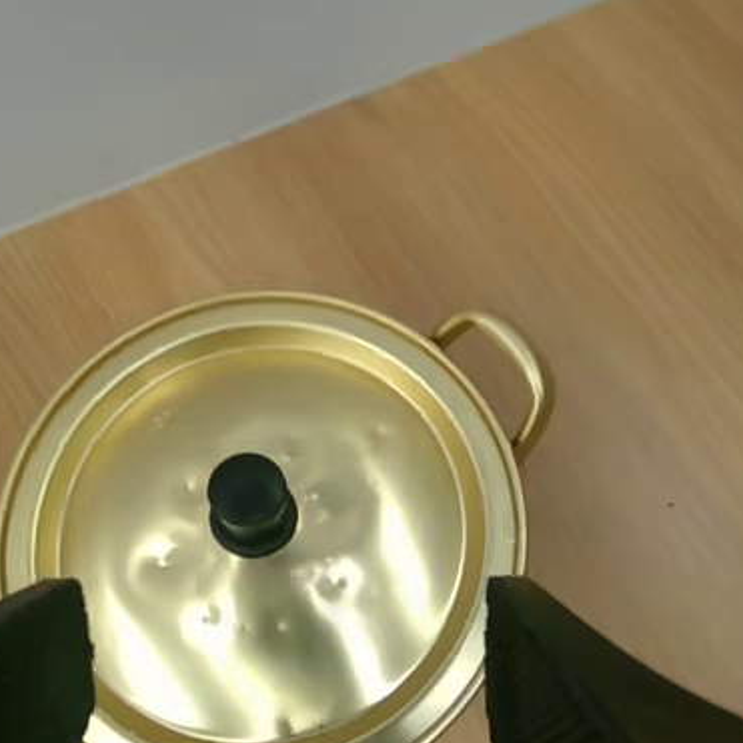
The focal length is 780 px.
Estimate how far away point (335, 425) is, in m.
0.261
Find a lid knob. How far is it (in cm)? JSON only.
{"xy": [255, 505], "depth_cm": 22.2}
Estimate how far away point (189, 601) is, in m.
0.235
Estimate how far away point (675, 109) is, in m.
0.417
